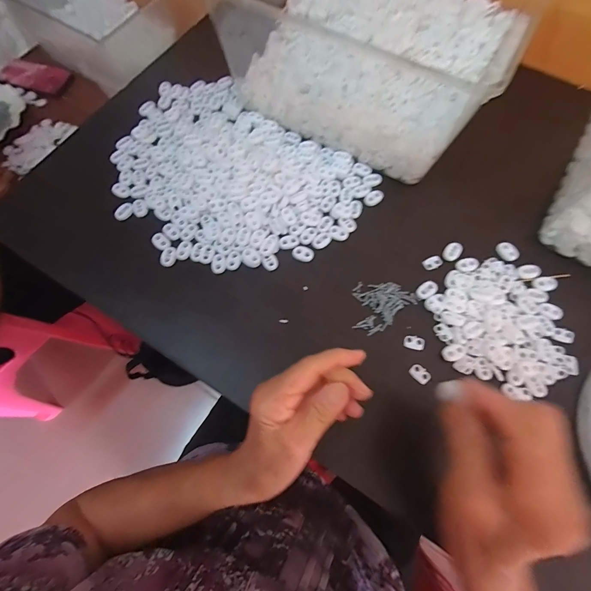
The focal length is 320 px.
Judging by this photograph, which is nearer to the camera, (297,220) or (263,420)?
(263,420)

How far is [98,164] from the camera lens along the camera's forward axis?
1.778ft

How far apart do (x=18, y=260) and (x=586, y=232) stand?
79.2cm

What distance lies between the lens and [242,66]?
0.394 meters

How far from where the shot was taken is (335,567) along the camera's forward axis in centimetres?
31.9

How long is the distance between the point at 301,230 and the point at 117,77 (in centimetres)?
55.7

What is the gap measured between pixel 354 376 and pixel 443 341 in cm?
12.4

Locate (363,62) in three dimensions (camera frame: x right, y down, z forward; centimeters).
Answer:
(8.3, -28.1, 38.2)

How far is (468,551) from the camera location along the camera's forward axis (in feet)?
0.609

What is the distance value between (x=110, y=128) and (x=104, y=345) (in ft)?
2.247

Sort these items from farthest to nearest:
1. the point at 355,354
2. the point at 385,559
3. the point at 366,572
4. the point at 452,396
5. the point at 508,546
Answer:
the point at 385,559
the point at 366,572
the point at 355,354
the point at 452,396
the point at 508,546

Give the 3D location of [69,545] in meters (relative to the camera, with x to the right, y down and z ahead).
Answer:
(-0.179, 0.198, 0.250)

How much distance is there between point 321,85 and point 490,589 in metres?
0.493

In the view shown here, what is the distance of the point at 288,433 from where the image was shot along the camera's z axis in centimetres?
22.6

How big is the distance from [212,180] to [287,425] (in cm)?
28.0

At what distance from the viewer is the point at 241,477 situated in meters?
0.235

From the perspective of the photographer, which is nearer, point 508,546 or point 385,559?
point 508,546

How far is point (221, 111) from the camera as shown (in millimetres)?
416

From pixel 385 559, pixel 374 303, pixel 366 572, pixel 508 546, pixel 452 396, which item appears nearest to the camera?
pixel 508 546

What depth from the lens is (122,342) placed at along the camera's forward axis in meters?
1.024

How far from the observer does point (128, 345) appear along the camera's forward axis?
3.417ft

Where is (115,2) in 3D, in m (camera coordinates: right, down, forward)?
(-0.432, -0.705, 0.760)

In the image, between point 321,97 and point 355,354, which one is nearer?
point 355,354
